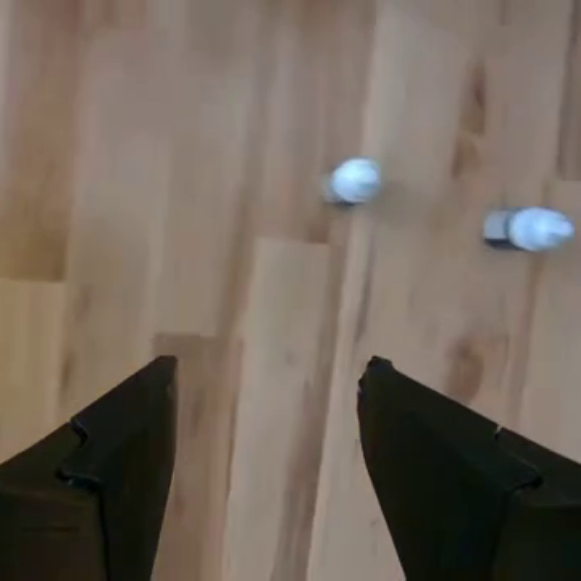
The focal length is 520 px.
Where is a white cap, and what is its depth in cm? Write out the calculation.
Pixel: (352, 188)
Endpoints: (330, 180), (381, 180)
Span in pixels = 381 - 330 = 51 px
Actual span ≈ 2.2 cm
Distance = focal length × actual span / span in pixels = 520 × 2.2 / 51 = 22.4 cm
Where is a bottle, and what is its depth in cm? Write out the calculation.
Pixel: (522, 228)
Endpoints: (483, 229), (573, 229)
Span in pixels = 573 - 483 = 90 px
Actual span ≈ 3.8 cm
Distance = focal length × actual span / span in pixels = 520 × 3.8 / 90 = 22.0 cm
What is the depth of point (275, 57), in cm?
23.7
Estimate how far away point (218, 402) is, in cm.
25.5
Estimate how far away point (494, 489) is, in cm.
6.2
